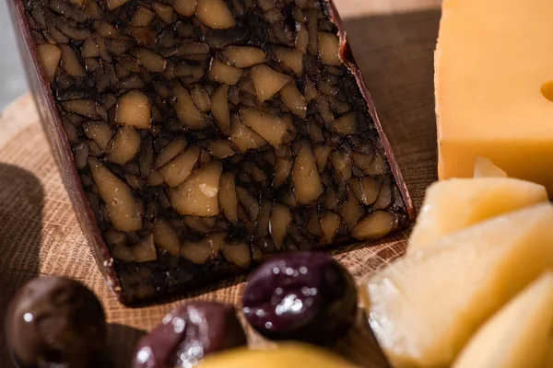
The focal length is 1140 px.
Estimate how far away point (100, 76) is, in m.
0.252
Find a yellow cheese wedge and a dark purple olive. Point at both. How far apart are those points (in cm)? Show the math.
Yellow cheese wedge: at (468, 205), depth ≈ 23.2 cm
Dark purple olive: at (300, 298), depth ≈ 22.0 cm
Gap across the image ≈ 3.9 cm
Depth gap = 23.2 − 22.0 = 1.2 cm
Total distance = √(gap across the image² + depth gap²) = √(3.9² + 1.2²) = 4.1 cm
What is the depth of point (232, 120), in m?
0.256
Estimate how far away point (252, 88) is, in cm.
25.8
